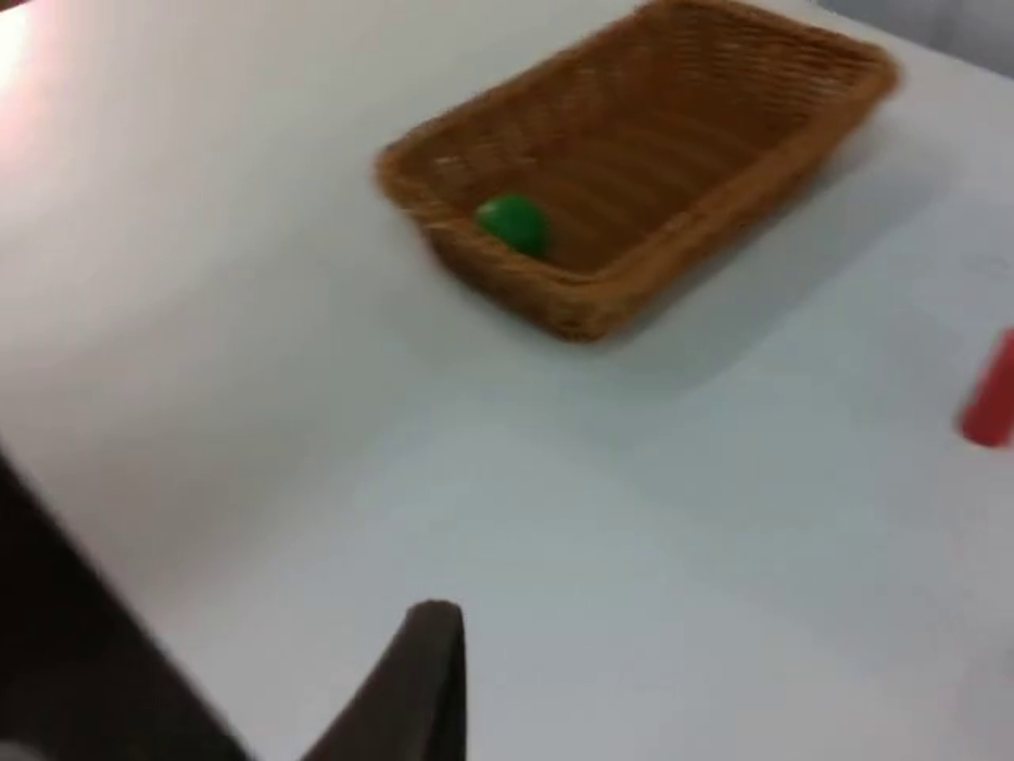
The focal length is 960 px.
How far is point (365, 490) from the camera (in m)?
0.484
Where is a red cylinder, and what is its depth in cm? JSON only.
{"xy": [991, 395], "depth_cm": 46.8}
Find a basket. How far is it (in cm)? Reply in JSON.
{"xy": [634, 286], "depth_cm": 50.0}
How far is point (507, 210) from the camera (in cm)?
55.1
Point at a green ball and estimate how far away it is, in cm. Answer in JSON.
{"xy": [510, 222], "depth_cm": 54.8}
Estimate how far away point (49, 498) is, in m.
0.492
